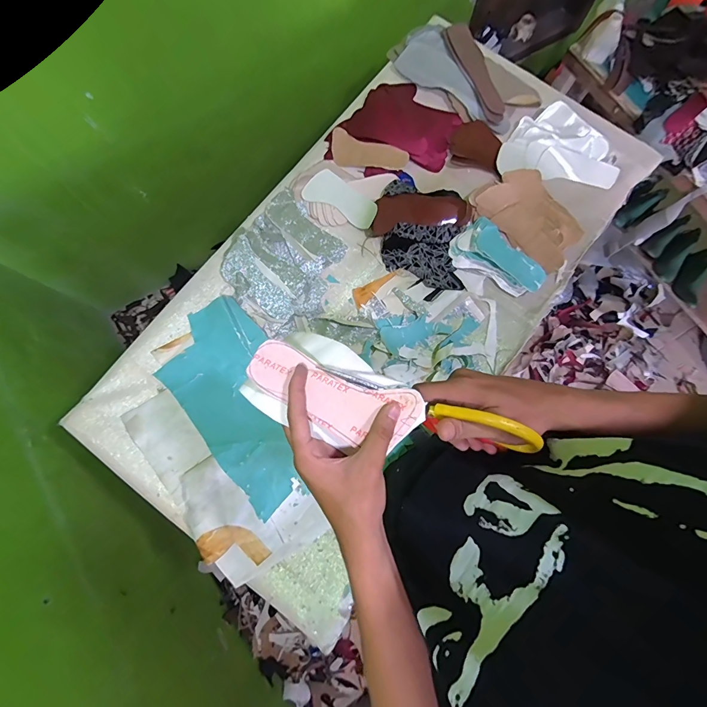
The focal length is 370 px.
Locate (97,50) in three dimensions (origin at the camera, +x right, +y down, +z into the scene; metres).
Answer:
(-0.701, -0.829, 1.003)

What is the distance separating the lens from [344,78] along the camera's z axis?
4.064 feet

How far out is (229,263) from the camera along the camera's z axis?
2.391 ft

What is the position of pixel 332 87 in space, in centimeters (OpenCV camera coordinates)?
(-7.3, -91.5, 125.9)

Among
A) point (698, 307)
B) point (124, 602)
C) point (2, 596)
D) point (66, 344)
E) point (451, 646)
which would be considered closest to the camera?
point (451, 646)

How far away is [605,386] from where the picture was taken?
1501 millimetres

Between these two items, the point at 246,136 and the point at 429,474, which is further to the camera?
the point at 246,136

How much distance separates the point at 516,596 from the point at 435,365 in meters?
0.494

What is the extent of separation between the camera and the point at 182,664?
0.881 m

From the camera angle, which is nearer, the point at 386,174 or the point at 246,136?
the point at 386,174

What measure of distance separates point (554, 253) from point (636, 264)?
1118 mm

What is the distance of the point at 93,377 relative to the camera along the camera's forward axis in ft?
3.887

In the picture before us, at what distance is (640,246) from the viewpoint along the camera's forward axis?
1.318 metres

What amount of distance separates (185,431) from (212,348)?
0.522 feet

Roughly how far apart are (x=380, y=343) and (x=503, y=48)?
1.390 metres

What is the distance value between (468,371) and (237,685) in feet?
3.894

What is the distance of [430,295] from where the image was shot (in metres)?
0.737

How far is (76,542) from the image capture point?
2.485ft

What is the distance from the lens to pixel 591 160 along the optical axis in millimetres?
780

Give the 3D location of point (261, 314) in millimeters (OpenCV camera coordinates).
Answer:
(-180, -77, 719)

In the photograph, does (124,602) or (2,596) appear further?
(124,602)

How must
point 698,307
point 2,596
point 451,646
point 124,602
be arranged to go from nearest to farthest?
point 451,646 < point 2,596 < point 124,602 < point 698,307

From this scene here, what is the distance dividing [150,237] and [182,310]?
821 mm
